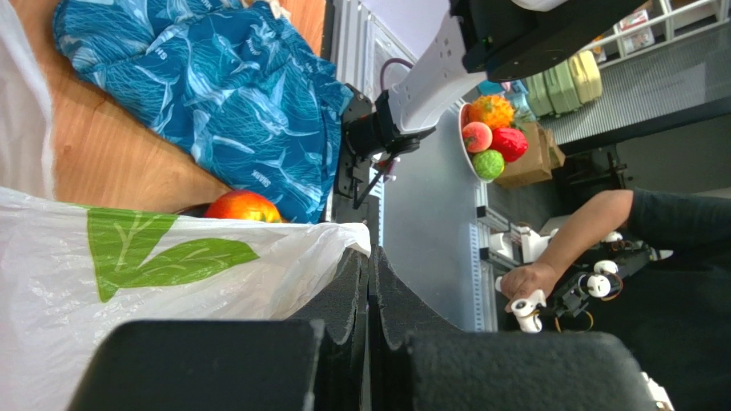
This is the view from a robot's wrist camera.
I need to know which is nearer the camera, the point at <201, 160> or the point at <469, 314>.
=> point at <201, 160>
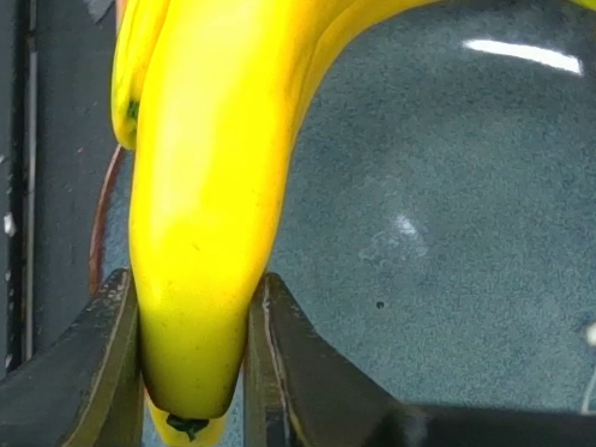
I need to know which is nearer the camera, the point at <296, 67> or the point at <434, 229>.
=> point at <296, 67>
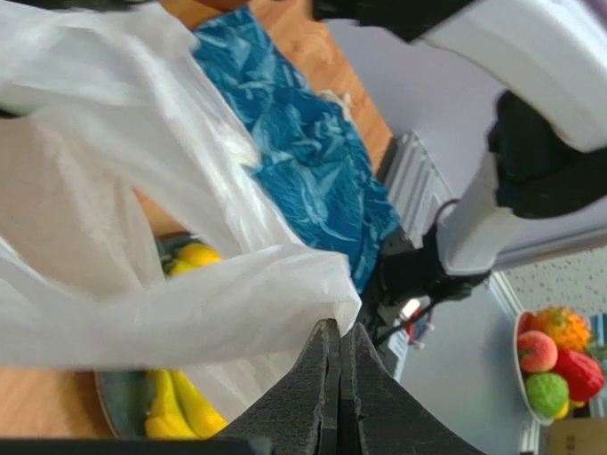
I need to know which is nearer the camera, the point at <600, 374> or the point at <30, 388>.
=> point at <30, 388>
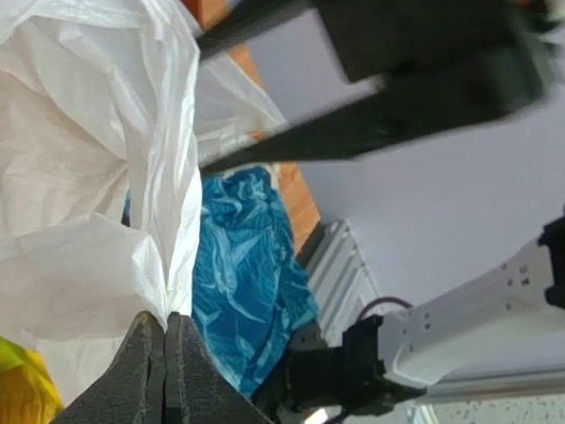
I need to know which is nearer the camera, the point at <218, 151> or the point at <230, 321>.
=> point at <218, 151>
